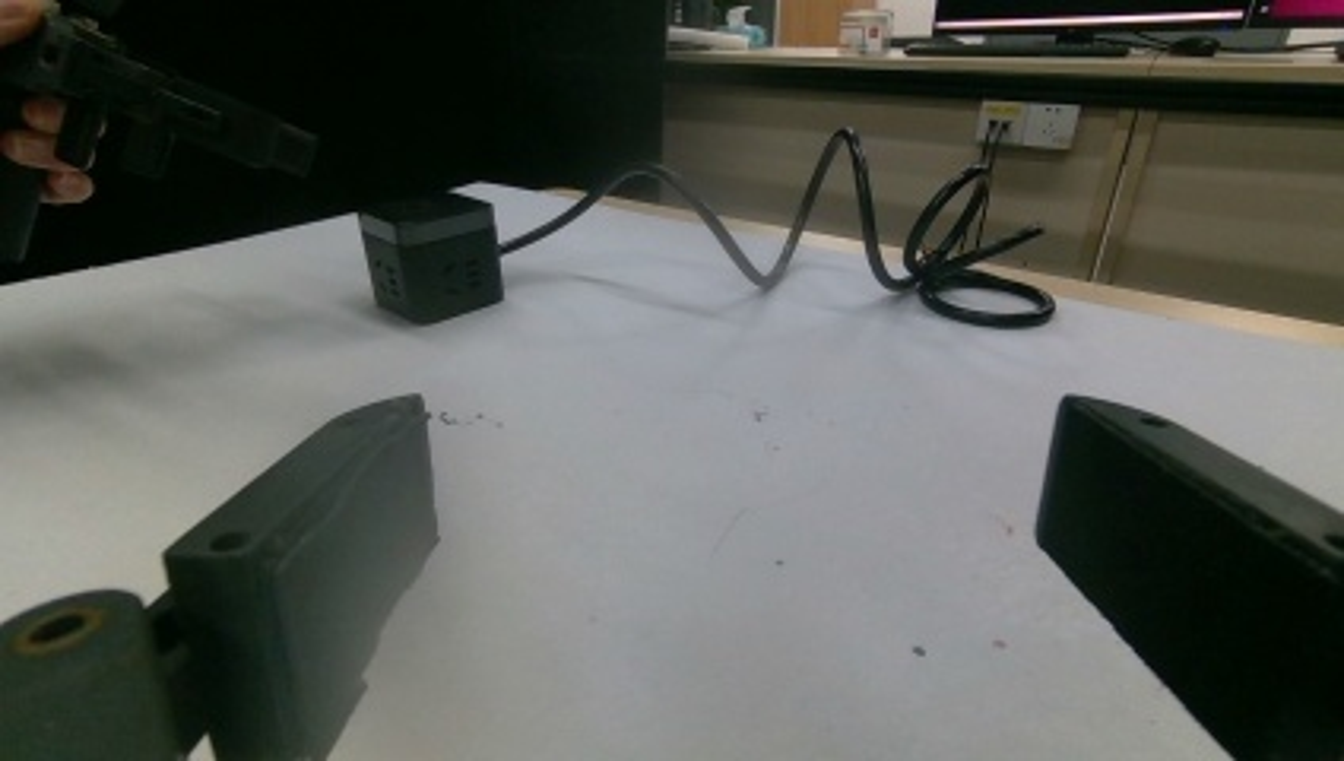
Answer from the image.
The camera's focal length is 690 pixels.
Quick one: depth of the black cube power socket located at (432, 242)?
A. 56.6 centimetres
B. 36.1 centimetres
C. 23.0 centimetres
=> B
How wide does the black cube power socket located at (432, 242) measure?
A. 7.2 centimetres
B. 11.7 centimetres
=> A
